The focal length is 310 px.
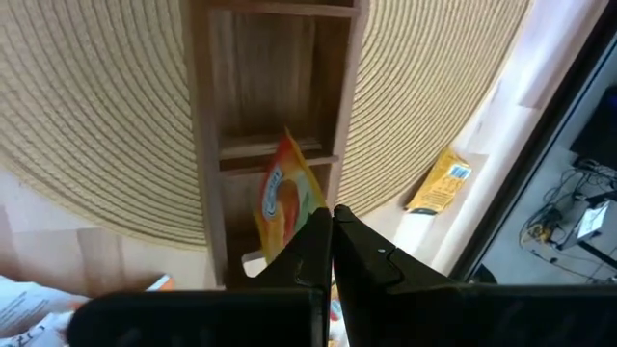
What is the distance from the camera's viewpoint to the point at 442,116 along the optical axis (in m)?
0.278

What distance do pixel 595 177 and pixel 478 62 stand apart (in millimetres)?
3280

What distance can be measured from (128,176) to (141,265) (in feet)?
0.268

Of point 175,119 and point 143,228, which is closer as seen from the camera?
point 175,119

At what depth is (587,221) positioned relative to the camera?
294.8 cm

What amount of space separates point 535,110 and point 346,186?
22.9 cm

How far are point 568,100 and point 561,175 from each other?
272.3cm

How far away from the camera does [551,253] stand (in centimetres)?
306.3

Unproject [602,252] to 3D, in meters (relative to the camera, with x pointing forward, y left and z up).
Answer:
(3.403, -3.221, -0.860)

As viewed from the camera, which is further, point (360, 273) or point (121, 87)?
point (121, 87)

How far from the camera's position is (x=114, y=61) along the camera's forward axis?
0.545 ft

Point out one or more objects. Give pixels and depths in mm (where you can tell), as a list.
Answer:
- divider (271,146)
- tray (208,145): 154 mm

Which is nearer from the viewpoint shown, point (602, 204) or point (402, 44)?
point (402, 44)

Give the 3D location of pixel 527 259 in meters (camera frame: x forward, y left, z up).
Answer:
(2.961, -2.097, -0.822)

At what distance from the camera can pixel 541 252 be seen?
117.10 inches

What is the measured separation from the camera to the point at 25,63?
0.153 metres

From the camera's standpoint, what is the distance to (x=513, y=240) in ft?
8.768

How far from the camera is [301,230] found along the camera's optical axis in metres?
0.086
